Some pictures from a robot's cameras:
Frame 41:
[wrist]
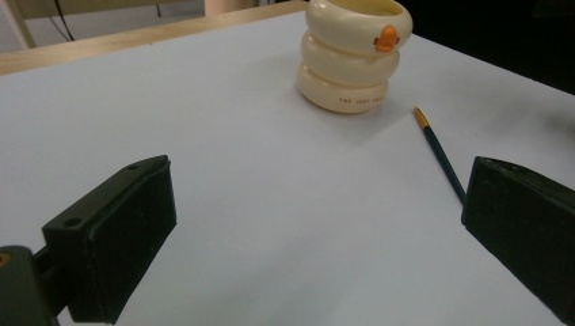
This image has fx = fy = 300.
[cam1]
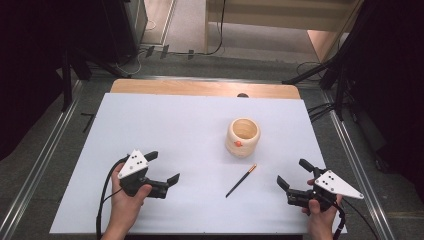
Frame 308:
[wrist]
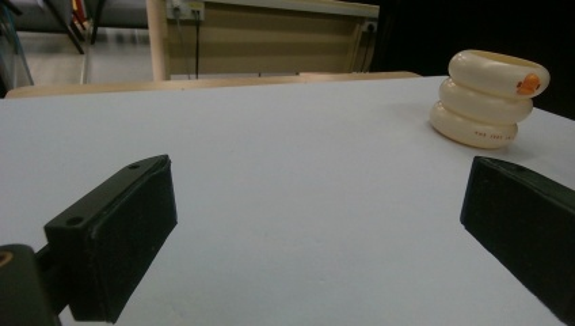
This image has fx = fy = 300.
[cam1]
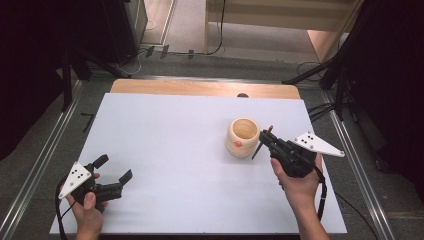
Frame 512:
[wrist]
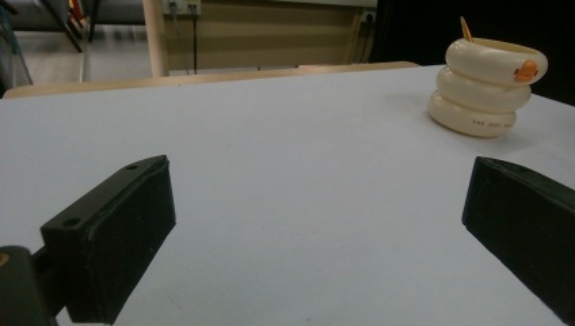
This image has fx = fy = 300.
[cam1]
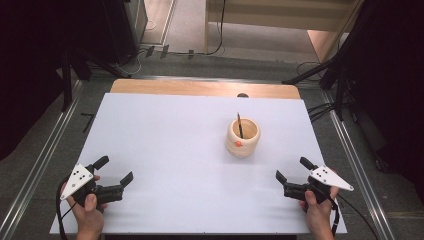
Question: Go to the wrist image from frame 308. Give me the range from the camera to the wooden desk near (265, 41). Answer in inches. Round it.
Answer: 65 inches

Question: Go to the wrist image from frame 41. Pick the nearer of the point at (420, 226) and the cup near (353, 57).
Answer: the point at (420, 226)

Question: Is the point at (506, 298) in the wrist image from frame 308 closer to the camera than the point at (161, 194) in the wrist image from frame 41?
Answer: no

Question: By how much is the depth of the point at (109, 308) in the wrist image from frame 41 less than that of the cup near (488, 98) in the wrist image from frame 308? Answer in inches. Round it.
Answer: 11 inches

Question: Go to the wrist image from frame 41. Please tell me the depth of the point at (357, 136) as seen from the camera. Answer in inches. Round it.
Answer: 12 inches

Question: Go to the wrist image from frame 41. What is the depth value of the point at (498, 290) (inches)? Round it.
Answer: 8 inches

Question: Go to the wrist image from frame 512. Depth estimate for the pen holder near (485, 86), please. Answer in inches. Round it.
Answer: 13 inches

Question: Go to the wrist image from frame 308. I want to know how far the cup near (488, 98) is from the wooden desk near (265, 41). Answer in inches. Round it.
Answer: 59 inches

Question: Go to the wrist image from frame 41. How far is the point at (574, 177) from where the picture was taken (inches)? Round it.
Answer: 11 inches

